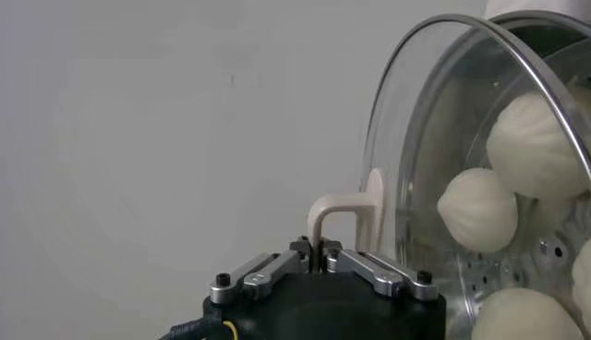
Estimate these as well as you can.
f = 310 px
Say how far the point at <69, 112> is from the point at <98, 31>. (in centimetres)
15.5
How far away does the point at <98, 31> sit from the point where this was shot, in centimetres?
53.2
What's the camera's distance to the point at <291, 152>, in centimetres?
52.3
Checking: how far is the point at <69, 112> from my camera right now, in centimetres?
55.6
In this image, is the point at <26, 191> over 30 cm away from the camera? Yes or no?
Yes
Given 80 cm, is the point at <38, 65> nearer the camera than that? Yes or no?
Yes
